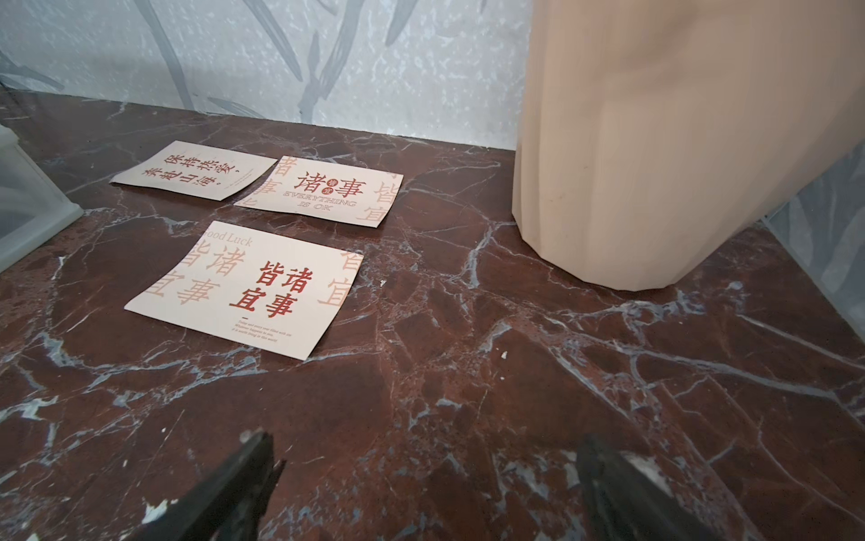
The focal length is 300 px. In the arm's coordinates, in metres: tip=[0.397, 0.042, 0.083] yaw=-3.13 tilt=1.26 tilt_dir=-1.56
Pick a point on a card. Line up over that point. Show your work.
Card: at (257, 288)
Going straight down, the gripper lands at: (422, 502)
Error right in the image ≈ -0.129 m
Error up in the image ≈ 0.125 m
Image right, in the arm's axes = (cos(yaw), sin(yaw)) = (cos(-3.13), sin(-3.13)) = (-1.000, -0.012)
Image up, in the arm's axes = (-sin(yaw), cos(yaw)) = (0.012, -1.000)
Move = error right × image right + error up × image up = -0.129 × (-1.000, -0.012) + 0.125 × (0.012, -1.000) = (0.131, -0.123) m
Goal = tip + move = (0.397, 0.042) + (0.131, -0.123) = (0.528, -0.081) m
Length of the move = √(0.131² + (-0.123)²) = 0.180 m
Lined up already (within 0.02 m)? 0.180 ≥ 0.02, so no
